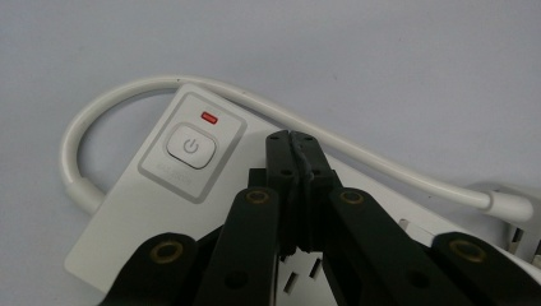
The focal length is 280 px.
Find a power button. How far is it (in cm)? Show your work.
Position in the image: (190, 147)
Opposite edges: (171, 135), (210, 158)
Size in the image = √((210 - 171)² + (158 - 135)²) = 45 px
Real size ≈ 1.8 cm
Distance = focal length × real size / size in the image = 280 × 1.8 / 45 = 11.2 cm
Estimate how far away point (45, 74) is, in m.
0.137
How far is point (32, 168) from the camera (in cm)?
12.7
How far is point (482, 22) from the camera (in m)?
0.169
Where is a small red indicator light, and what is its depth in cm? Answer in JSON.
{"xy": [209, 117], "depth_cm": 11.2}
